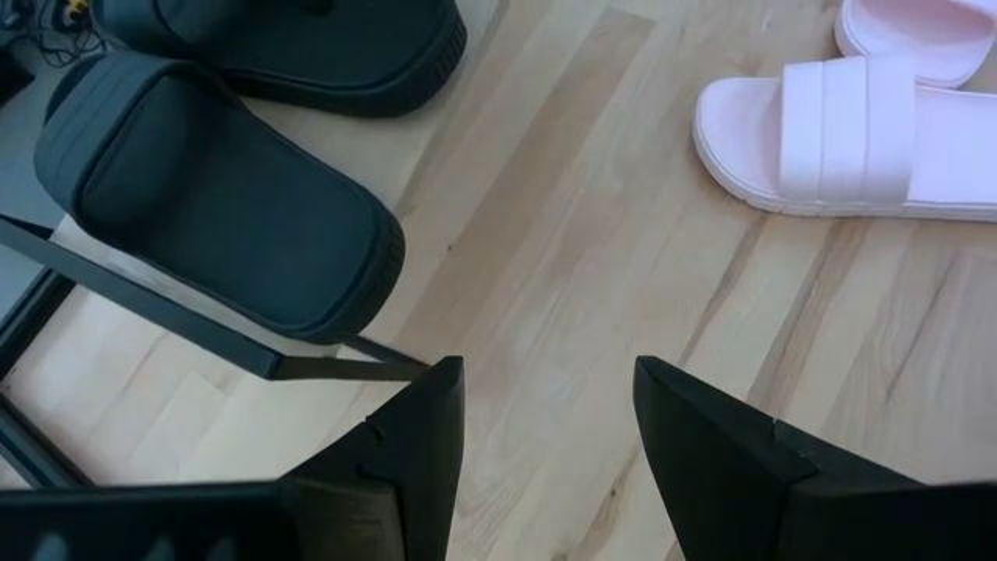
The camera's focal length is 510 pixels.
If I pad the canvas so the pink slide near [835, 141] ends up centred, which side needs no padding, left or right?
left
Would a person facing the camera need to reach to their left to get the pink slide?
yes
